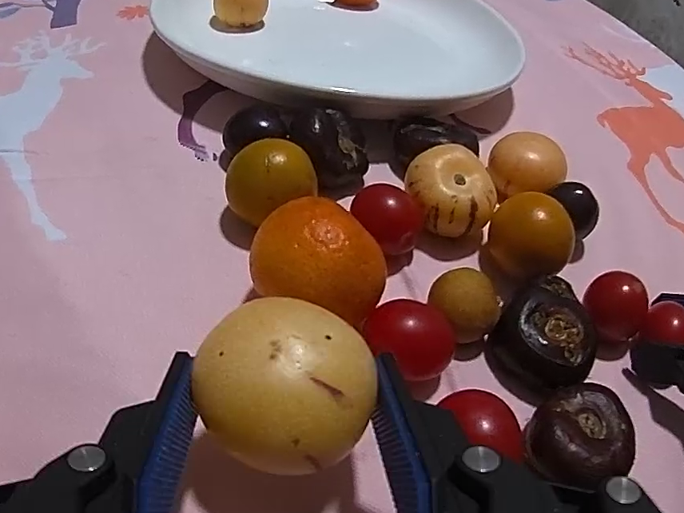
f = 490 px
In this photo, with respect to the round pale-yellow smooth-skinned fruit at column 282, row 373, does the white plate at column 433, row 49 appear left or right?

right

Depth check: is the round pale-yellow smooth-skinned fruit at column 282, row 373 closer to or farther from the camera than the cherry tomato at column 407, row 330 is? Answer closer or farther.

closer

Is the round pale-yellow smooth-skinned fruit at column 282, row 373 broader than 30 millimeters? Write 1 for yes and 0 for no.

1

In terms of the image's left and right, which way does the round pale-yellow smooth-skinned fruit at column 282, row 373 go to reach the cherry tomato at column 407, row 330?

right

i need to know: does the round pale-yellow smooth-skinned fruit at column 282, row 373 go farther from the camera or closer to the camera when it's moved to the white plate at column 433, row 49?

farther

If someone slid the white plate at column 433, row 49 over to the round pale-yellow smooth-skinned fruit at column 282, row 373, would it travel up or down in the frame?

down

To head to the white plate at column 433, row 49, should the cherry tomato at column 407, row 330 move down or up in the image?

up

